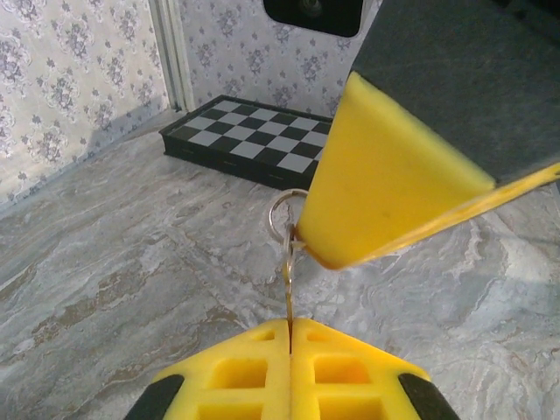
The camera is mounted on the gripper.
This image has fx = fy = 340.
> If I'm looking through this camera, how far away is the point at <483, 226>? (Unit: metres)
Estimated at 0.454m.
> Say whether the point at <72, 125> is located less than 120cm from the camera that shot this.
yes
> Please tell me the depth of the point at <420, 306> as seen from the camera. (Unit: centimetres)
That's 35.6cm.
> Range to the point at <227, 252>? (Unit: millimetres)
413mm.
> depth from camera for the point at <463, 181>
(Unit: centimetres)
Depth: 6.0cm.
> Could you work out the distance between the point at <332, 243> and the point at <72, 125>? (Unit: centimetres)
62.4cm
